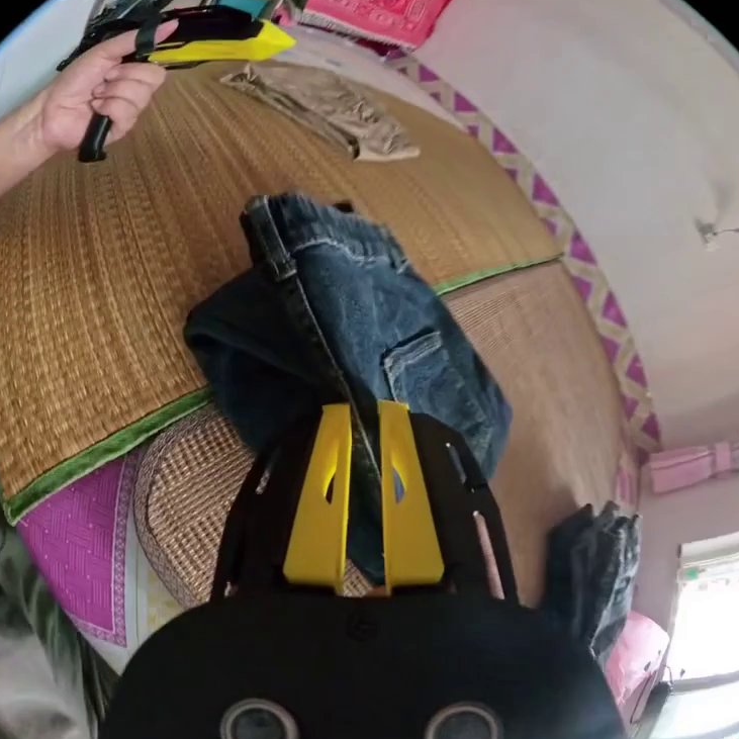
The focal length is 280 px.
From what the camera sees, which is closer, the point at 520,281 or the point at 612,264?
the point at 520,281

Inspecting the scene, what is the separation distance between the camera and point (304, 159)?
15.94 inches

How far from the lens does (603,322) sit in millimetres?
1254

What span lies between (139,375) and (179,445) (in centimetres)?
7.1

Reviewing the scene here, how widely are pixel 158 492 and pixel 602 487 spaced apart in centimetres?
107.2

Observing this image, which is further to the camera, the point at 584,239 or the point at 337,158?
the point at 584,239

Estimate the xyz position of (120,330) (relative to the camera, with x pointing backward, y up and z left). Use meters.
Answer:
(-0.200, 0.042, 0.221)

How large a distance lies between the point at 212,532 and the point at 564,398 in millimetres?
791

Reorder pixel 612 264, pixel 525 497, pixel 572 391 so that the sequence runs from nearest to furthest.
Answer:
pixel 525 497
pixel 572 391
pixel 612 264

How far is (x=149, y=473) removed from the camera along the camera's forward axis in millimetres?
181

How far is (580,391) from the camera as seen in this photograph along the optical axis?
2.501ft

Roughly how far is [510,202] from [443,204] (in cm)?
65.7

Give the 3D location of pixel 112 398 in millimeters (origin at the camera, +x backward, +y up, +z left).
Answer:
(-181, -17, 213)

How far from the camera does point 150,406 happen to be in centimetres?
19.8

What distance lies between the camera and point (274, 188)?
1.143 feet

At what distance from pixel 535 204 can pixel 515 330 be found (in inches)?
49.05

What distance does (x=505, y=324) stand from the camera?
0.57 m

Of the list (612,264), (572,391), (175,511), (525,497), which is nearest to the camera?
(175,511)

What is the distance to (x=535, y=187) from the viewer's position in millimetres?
1271

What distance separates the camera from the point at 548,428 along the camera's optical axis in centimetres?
54.2

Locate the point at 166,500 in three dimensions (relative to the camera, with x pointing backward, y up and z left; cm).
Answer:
(-17.8, -9.8, 16.2)

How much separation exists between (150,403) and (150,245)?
6.64 inches

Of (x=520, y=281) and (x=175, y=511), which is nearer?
(x=175, y=511)
